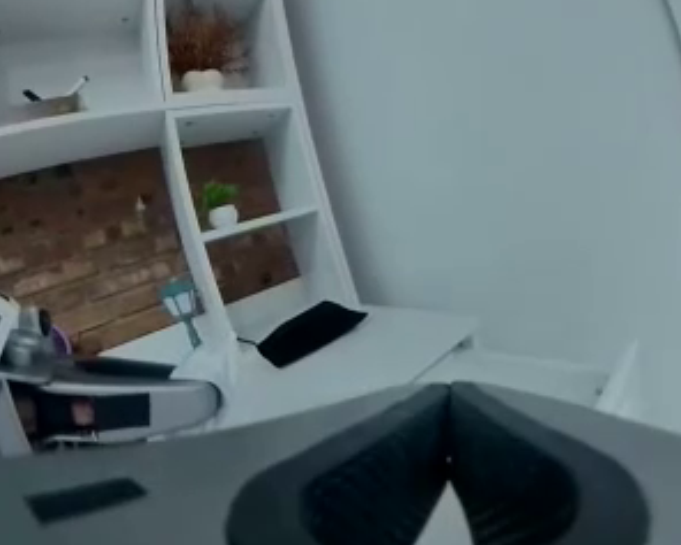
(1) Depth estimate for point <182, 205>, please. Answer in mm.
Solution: 686mm
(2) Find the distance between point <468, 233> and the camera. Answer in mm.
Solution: 687mm
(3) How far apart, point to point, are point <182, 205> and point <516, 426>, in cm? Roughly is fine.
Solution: 72cm
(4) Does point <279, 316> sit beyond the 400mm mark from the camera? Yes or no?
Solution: Yes
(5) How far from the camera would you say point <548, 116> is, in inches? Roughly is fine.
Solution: 18in
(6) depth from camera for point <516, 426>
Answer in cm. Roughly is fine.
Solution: 8cm
